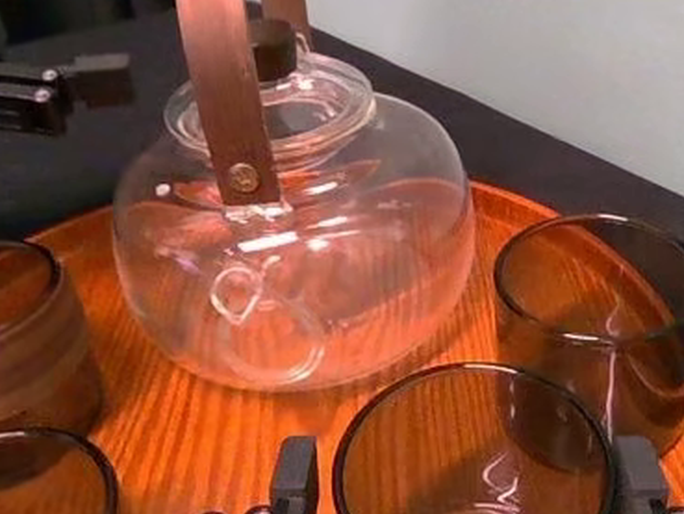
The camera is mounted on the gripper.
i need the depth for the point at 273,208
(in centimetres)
It's 24.3 centimetres away.

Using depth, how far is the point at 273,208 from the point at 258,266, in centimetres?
Just about 2.0 centimetres.

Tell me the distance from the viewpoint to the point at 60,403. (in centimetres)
Its depth is about 26.7 centimetres.

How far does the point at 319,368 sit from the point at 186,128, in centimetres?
That's roughly 9.9 centimetres.

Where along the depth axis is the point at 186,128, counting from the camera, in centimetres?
The camera is 27.3 centimetres from the point at 186,128.

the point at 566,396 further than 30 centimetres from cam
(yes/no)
No

